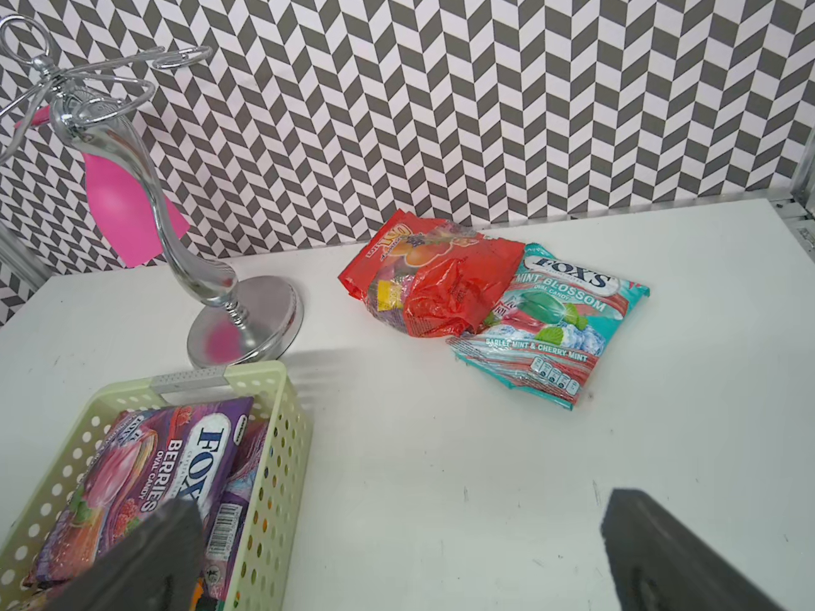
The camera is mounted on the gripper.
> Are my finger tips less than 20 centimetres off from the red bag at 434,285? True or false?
false
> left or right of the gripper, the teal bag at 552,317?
right
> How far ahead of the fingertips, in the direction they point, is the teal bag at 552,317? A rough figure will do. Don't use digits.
twenty-eight centimetres
